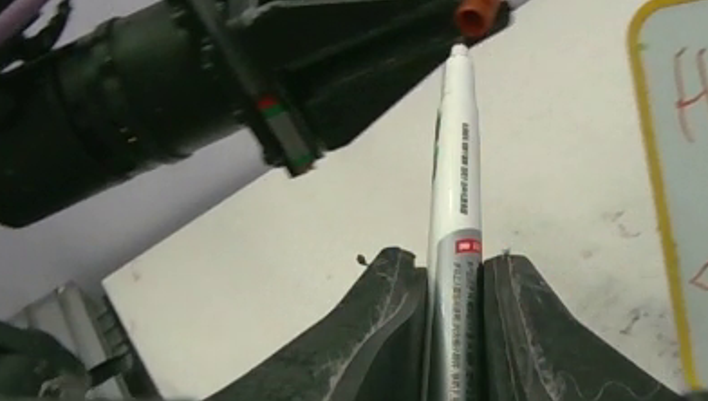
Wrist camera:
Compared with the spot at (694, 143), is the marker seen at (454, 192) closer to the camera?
Yes.
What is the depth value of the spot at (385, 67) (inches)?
10.5 inches.
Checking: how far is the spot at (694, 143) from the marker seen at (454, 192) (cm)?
25.1 centimetres.
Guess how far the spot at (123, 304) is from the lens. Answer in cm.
71.8 centimetres.
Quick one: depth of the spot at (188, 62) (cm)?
28.7 centimetres.
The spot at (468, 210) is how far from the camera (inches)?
5.9 inches.
